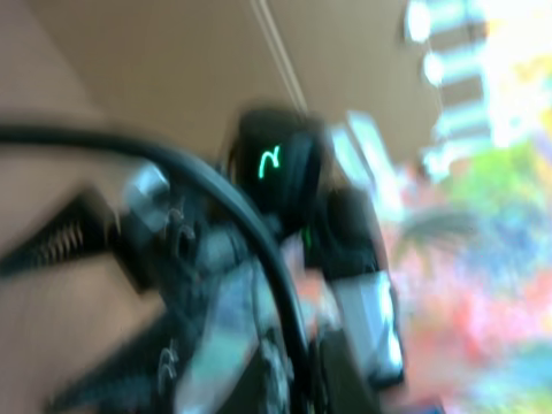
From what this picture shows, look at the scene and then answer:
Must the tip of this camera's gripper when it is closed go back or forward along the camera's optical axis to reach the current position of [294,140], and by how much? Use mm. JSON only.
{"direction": "forward", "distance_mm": 161}

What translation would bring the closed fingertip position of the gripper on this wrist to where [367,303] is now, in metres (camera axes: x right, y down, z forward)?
(0.080, 0.057, 0.253)

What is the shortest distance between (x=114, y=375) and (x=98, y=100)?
82.0 cm

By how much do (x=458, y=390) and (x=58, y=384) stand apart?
4.977 feet

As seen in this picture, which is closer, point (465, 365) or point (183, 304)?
point (183, 304)

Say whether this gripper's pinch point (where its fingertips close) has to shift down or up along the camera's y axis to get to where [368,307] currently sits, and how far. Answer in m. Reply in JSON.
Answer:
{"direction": "down", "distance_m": 0.062}

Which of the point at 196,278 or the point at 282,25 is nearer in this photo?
the point at 196,278

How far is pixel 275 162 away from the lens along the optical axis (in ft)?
0.844

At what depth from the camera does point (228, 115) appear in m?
0.890

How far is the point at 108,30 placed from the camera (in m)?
0.802

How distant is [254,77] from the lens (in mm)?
838

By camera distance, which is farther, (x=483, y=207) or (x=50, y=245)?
(x=483, y=207)

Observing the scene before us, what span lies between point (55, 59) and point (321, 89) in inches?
22.27

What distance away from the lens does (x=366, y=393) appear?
0.193 ft

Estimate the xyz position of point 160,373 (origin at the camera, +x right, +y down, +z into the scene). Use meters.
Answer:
(-0.066, 0.095, 0.219)

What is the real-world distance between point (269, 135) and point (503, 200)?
0.975 metres

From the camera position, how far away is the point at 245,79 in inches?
33.17

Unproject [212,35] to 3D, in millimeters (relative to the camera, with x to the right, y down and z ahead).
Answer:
(-132, -360, 793)

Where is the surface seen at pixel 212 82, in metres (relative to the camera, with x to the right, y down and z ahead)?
(-0.141, -0.279, 0.848)

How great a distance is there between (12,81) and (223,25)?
0.398 m

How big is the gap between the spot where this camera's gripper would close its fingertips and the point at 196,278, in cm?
15.5

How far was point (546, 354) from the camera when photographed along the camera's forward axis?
1.342 metres

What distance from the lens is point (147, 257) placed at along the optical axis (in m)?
0.241

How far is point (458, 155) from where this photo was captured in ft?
3.028

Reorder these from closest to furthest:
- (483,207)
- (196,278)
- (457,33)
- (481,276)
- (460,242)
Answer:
(196,278) < (457,33) < (483,207) < (460,242) < (481,276)

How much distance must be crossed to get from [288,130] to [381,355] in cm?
25.4

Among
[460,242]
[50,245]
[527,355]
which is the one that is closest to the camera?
[50,245]
